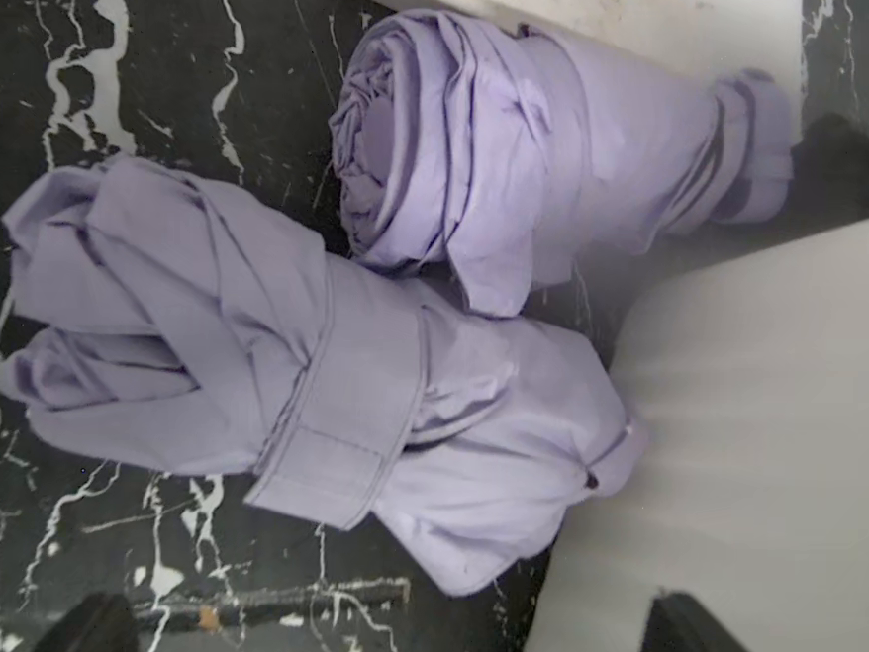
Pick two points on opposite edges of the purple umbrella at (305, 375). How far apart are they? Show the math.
Physical span ≈ 15.7 cm
Opposite edges: (13, 266), (613, 491)
Span in the image = sqrt((613 - 13)^2 + (491 - 266)^2) = 641 px
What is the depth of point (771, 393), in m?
0.162
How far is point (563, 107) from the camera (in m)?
0.196
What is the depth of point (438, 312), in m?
0.175
